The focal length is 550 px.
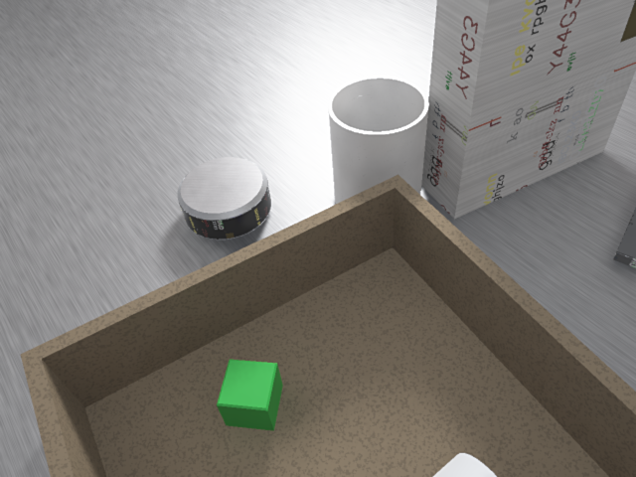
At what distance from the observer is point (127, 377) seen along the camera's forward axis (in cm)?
41.0

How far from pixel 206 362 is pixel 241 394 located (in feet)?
0.224

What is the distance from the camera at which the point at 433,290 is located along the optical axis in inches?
17.83

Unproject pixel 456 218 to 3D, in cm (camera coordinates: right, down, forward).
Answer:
(12.8, -1.9, 50.9)

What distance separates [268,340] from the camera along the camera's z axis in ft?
1.422

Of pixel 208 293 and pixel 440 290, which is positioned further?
pixel 440 290

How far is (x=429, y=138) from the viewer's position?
49.2 centimetres

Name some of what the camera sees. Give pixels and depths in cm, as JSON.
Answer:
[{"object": "cube", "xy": [250, 395], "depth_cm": 36.6}, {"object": "mug", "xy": [377, 150], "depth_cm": 44.6}, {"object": "can", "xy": [225, 198], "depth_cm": 50.0}]

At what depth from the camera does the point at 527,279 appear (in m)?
0.458

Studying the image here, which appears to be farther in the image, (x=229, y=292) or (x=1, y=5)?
(x=1, y=5)

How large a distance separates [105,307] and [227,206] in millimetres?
135

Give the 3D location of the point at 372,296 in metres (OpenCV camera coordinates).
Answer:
(0.045, 0.048, 0.454)

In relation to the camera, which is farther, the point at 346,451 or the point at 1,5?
the point at 1,5

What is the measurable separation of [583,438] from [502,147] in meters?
0.237

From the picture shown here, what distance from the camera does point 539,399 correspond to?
382 millimetres

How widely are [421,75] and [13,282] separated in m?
0.499

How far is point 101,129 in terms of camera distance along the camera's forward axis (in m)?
0.645

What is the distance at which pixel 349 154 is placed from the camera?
46.1cm
